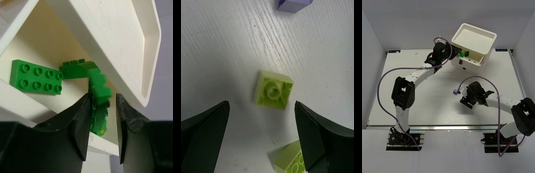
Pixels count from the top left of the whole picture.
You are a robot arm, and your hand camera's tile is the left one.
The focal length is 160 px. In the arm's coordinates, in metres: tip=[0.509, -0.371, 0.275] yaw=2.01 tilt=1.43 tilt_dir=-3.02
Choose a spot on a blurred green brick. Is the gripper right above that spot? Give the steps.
Blurred green brick: pixel (100, 87)
Where the gripper would land: (38, 103)
Gap right in the image ≈ -0.011 m (as if seen from straight overhead; perspective puts the point's pixel right of the landing spot)
Gap up in the image ≈ 0.005 m
Image right, in the arm's axes = (cos(yaw), sin(yaw)) = (cos(2.01), sin(2.01)) = (-0.425, 0.905)
Image up, in the arm's axes = (-sin(yaw), cos(yaw)) = (-0.905, -0.425)
Move = gap right × image right + gap up × image up = -0.011 × (-0.425, 0.905) + 0.005 × (-0.905, -0.425) = (0.000, -0.012) m
Goal = tip + move = (0.509, -0.371) + (0.000, -0.012) = (0.509, -0.383) m
Length of the move = √(0.000² + (-0.012)²) = 0.012 m
Lined up (within 0.02 m)? 0.012 < 0.02, so yes
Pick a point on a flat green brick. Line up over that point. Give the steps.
Flat green brick: pixel (37, 77)
Where the gripper would land: (38, 103)
Gap right in the image ≈ -0.016 m
Gap up in the image ≈ 0.024 m
Image right, in the arm's axes = (cos(yaw), sin(yaw)) = (cos(2.01), sin(2.01)) = (-0.425, 0.905)
Image up, in the arm's axes = (-sin(yaw), cos(yaw)) = (-0.905, -0.425)
Move = gap right × image right + gap up × image up = -0.016 × (-0.425, 0.905) + 0.024 × (-0.905, -0.425) = (-0.015, -0.025) m
Goal = tip + move = (0.509, -0.371) + (-0.015, -0.025) = (0.494, -0.396) m
Length of the move = √((-0.015)² + (-0.025)²) = 0.029 m
Lined up already (within 0.02 m)? 0.029 ≥ 0.02, so no
